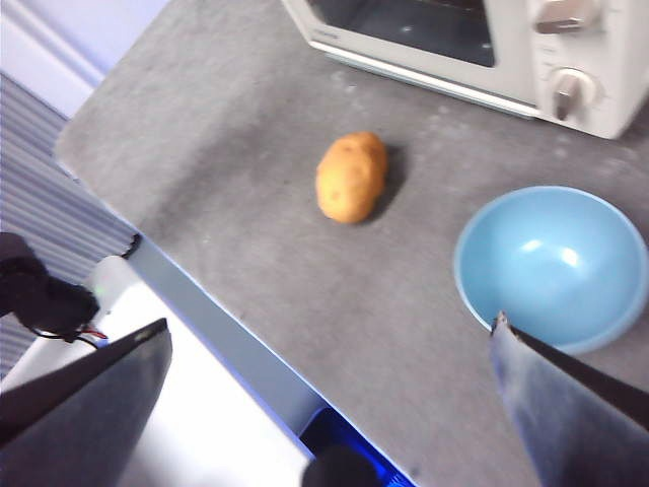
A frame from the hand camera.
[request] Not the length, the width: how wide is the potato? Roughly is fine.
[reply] 7 centimetres.
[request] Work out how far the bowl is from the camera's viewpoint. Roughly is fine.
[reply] 37 centimetres.
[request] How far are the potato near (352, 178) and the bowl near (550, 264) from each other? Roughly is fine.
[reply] 18 centimetres.
